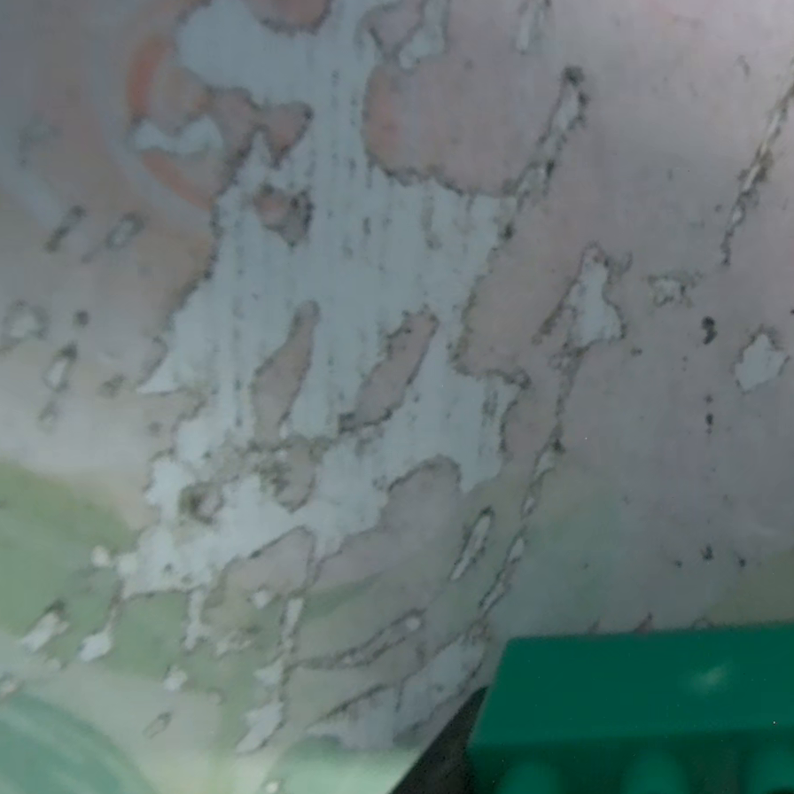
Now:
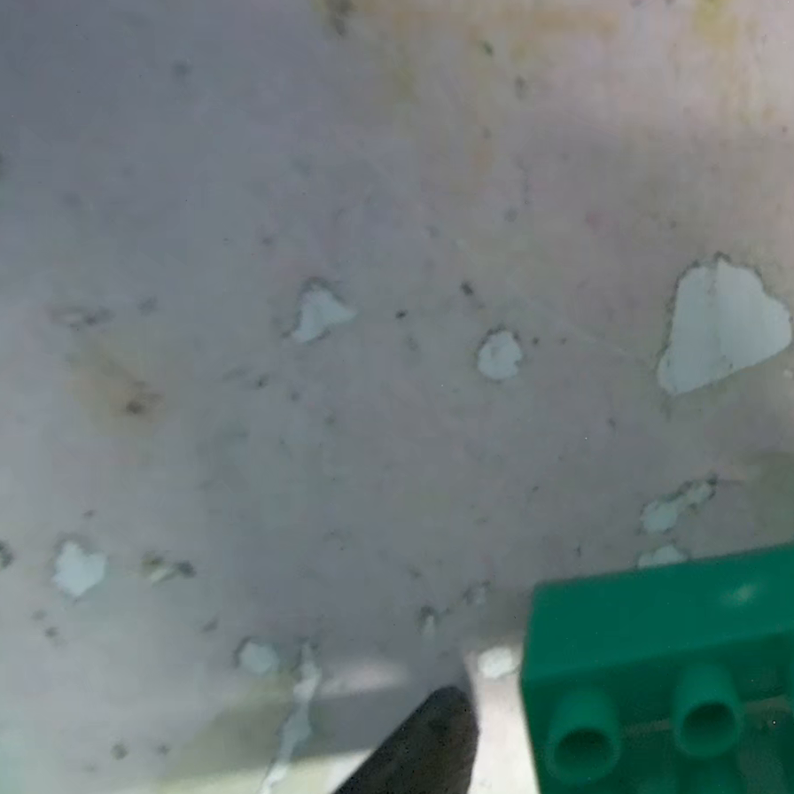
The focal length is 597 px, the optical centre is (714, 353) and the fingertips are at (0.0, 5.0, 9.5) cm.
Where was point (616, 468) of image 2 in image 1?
out of view
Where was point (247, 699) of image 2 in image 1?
out of view
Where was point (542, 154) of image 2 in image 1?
out of view
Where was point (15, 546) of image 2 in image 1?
[722, 326]
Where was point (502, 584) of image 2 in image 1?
out of view
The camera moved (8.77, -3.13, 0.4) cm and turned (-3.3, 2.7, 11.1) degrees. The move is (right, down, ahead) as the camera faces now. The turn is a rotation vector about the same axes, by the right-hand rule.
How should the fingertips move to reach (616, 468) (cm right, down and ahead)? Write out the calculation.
Same point in image 1: out of view, so can't triangulate
Depth by eye ≈ 8.9 cm
Right of the camera = (x - centre x) · depth / focal length = (616 - 714) · 8.9 / 597 = -1.5 cm
Down from the camera = (y - centre y) · depth / focal length = (468 - 353) · 8.9 / 597 = 1.7 cm
From the fingertips = (right, down, depth) - fingertips = (-1.5, 1.7, 8.9) - (0.0, 5.0, 9.5) = (-1.5, -3.3, -0.6) cm
If I closed now, would that point be between the fingertips? no
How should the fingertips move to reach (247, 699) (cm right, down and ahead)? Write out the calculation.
Same point in image 1: out of view, so can't triangulate
Depth by eye ≈ 8.9 cm
Right of the camera ≈ -7.0 cm
Down from the camera ≈ 4.8 cm
From the fingertips = (right, down, depth) - fingertips = (-7.0, 4.8, 8.9) - (0.0, 5.0, 9.5) = (-7.0, -0.2, -0.6) cm
If I closed now, would that point be between the fingertips? no
